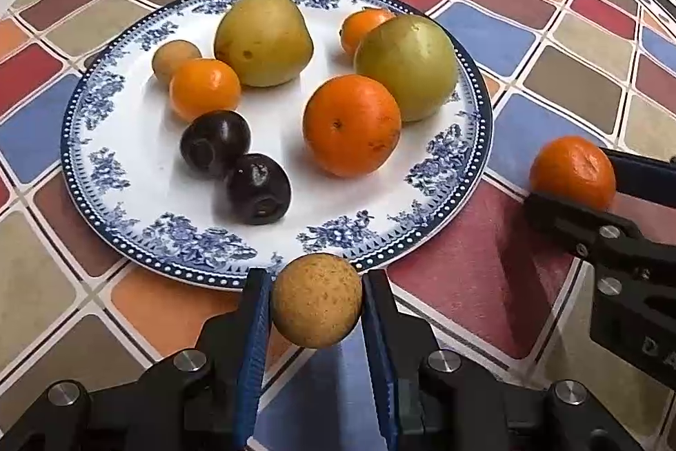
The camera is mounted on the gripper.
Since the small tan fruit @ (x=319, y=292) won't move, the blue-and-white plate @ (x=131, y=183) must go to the right in the image to meet it.
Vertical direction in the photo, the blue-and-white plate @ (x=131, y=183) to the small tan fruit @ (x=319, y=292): down.
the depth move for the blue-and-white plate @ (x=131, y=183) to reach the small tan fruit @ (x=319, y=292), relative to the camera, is closer
